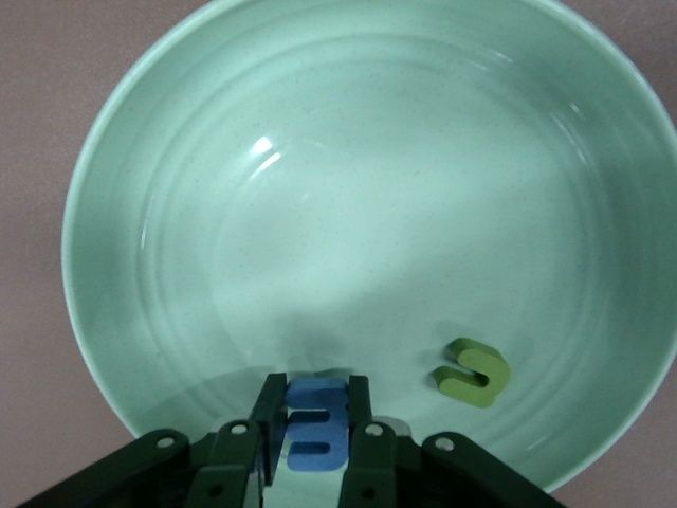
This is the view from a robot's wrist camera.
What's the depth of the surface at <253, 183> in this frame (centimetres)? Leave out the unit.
14.2
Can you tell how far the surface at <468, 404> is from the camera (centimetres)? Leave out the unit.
16.9
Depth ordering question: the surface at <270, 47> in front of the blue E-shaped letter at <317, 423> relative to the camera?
Yes.
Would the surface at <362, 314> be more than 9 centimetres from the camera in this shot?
Yes.
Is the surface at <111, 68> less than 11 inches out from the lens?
Yes.
